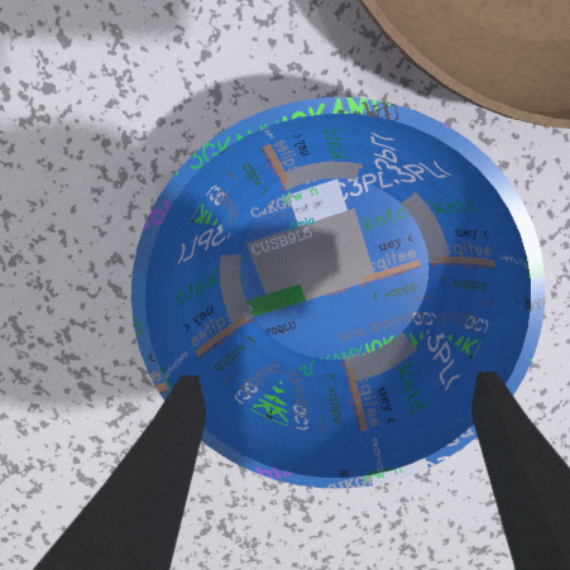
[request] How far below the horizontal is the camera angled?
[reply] 72 degrees
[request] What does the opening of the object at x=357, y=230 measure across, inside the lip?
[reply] 0.093 meters
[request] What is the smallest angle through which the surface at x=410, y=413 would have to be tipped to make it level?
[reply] 67 degrees
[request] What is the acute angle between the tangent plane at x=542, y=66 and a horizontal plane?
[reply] 40 degrees
